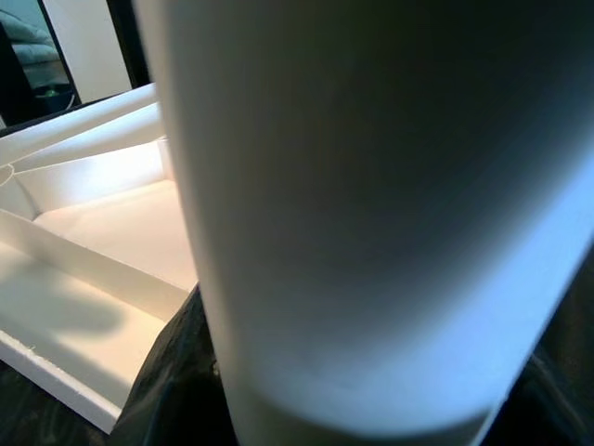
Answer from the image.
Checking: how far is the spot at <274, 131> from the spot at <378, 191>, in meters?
around 0.015 m
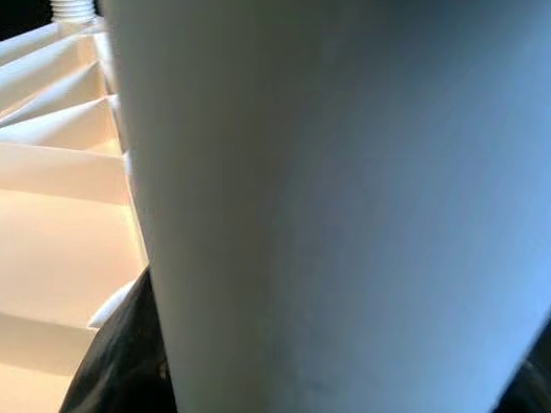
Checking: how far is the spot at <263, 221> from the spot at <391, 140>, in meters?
around 0.017 m
